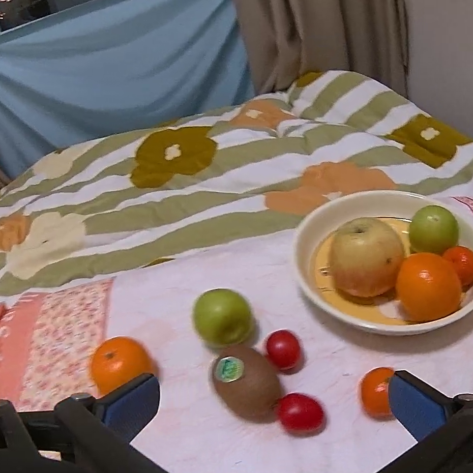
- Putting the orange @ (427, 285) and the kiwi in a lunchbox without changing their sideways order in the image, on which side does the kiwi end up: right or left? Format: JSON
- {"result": "left"}
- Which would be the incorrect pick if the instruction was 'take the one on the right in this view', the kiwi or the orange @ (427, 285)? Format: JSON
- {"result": "the kiwi"}
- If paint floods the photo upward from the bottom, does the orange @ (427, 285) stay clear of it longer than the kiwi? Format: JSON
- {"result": "yes"}
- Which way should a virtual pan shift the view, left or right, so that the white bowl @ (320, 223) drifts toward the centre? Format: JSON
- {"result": "right"}
